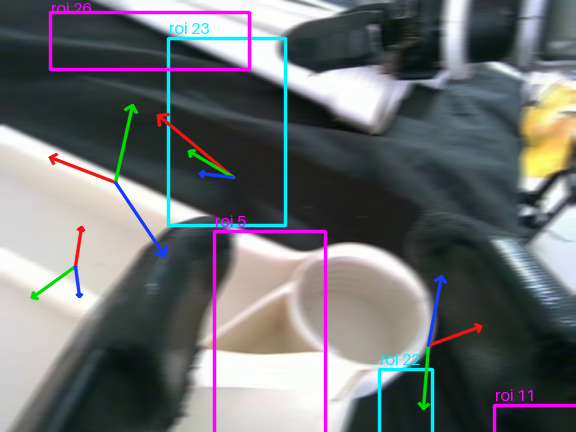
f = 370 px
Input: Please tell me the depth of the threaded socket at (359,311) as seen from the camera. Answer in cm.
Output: 15.7 cm, roughly.
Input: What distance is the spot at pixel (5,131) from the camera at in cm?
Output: It's 19.1 cm away.
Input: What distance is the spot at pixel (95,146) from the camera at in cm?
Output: It's about 21.8 cm away.
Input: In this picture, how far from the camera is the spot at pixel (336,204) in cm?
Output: 21.1 cm from the camera.
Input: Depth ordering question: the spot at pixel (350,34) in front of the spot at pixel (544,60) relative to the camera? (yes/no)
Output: No.
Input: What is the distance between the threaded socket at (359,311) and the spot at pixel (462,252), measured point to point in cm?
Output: About 8.7 cm apart.
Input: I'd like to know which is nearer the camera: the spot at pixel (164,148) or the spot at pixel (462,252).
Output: The spot at pixel (462,252) sits closer.
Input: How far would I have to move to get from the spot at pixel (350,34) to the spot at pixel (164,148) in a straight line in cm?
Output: 12.7 cm
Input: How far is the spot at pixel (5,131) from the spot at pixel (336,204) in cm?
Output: I'd say 18.3 cm.
